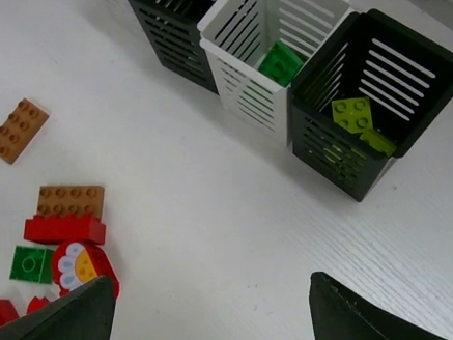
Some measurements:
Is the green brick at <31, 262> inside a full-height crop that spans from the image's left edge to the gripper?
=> yes
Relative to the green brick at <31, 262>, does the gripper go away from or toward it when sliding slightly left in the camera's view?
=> toward
